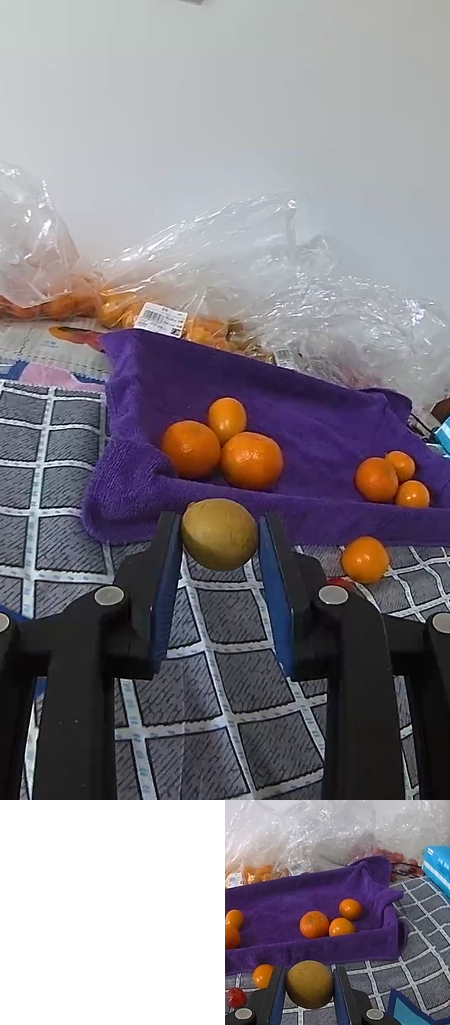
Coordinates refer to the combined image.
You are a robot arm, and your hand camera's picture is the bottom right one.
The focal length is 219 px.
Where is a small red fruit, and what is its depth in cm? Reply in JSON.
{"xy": [236, 997], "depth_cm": 23.2}
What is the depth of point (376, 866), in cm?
42.2
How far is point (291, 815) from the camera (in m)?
0.485
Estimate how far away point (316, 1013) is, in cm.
21.4
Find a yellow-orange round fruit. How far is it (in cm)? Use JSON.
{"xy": [309, 983], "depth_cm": 10.3}
